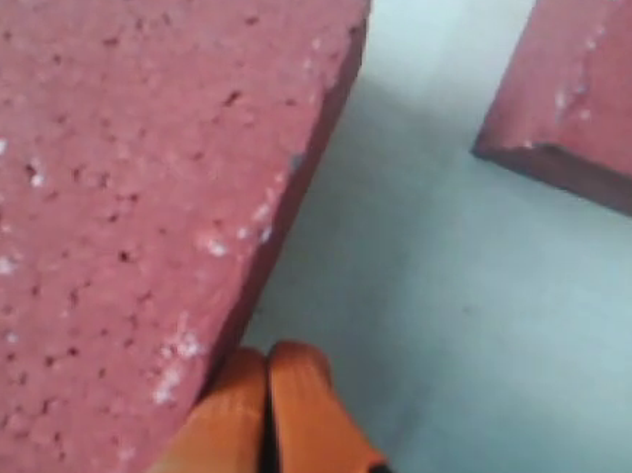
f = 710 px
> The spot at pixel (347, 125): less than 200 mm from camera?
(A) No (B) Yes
(B) Yes
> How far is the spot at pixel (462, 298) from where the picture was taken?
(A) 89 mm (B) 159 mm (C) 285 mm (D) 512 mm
(B) 159 mm
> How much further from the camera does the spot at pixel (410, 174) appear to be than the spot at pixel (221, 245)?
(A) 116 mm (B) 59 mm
(B) 59 mm
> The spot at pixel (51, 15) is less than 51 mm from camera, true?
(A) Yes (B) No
(B) No
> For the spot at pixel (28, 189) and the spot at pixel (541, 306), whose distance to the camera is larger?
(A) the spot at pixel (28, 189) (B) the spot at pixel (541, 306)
(B) the spot at pixel (541, 306)
